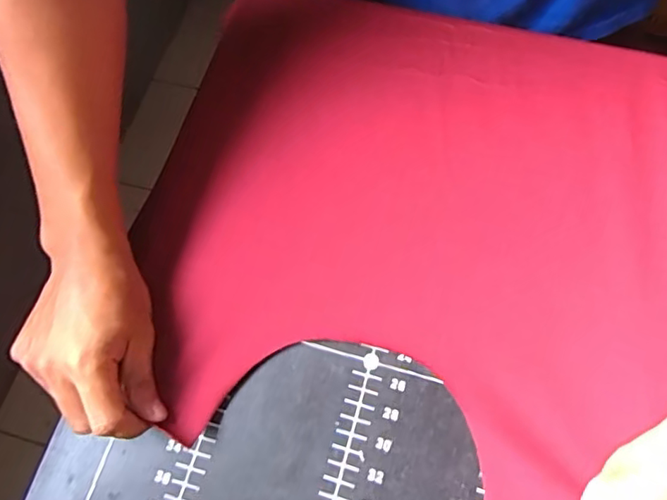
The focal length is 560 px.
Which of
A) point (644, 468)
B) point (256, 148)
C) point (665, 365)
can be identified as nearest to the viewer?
point (644, 468)

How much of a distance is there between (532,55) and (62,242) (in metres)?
0.401

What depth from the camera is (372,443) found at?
0.393 meters

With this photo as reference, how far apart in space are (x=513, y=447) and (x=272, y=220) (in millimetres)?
237

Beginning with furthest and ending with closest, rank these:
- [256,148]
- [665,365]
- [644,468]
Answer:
1. [256,148]
2. [665,365]
3. [644,468]

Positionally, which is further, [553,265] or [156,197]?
[156,197]

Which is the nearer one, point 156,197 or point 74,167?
point 74,167

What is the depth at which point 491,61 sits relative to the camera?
0.464 metres

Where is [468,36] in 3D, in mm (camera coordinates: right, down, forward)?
(120, -189, 471)

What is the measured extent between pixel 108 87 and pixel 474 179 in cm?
28.0

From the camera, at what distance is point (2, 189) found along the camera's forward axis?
1.377m

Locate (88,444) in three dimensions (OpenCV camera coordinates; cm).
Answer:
(-16.7, 13.1, 41.0)

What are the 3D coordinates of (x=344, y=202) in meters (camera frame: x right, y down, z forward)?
(0.009, -0.040, 0.448)

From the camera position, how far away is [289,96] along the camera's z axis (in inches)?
18.31

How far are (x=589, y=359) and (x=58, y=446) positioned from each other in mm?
372

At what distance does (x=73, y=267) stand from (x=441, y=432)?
27.3cm

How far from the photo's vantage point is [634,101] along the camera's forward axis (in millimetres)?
442

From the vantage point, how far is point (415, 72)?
1.534 ft

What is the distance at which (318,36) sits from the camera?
48.2 centimetres

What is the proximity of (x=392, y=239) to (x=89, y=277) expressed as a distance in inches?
8.49

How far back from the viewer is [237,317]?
1.382 feet

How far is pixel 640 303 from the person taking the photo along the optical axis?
1.277 ft

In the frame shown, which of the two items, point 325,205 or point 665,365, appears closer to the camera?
point 665,365
